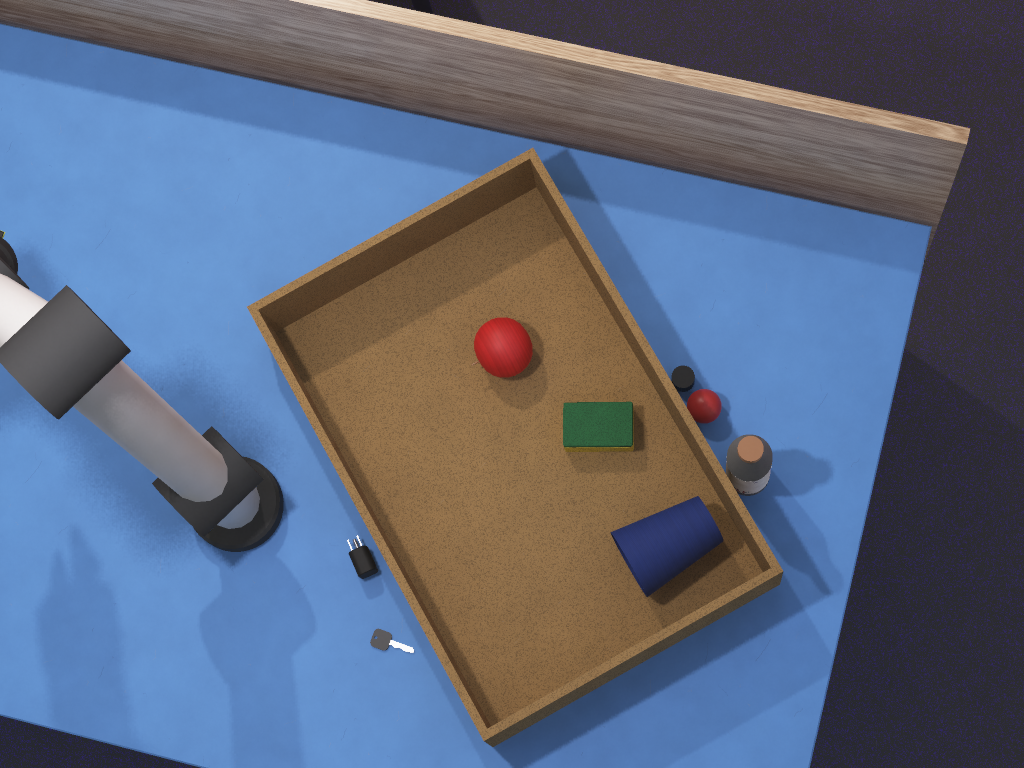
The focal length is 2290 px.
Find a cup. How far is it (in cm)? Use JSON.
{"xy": [667, 543], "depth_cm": 271.6}
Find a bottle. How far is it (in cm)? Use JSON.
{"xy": [749, 464], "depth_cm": 266.7}
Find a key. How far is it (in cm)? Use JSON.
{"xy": [387, 641], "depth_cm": 280.1}
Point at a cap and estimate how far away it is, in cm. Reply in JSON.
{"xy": [683, 378], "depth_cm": 282.2}
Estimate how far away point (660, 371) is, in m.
2.727
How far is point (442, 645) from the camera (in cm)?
269.4
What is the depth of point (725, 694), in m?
2.757
